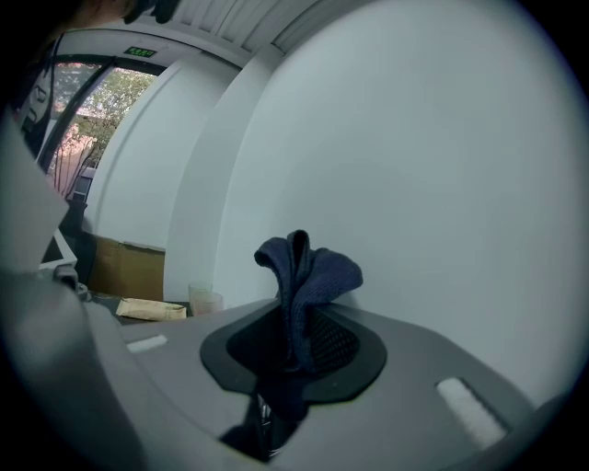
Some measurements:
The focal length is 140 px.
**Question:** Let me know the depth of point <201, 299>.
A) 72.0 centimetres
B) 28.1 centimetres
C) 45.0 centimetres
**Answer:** B)

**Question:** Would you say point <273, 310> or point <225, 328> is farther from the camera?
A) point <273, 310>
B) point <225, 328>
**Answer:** A)

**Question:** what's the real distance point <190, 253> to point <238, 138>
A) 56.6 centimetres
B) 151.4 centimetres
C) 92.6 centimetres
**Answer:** A)

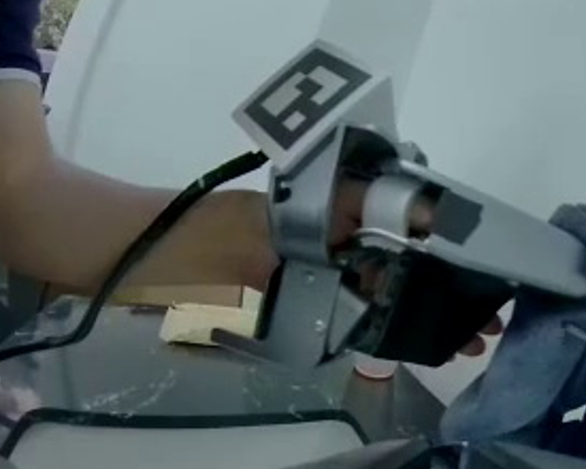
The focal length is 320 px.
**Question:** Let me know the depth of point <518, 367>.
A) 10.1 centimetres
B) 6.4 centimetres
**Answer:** A)

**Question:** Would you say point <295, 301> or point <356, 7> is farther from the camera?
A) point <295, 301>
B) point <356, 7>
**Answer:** B)

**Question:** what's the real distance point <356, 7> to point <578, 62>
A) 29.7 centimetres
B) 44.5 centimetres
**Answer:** B)

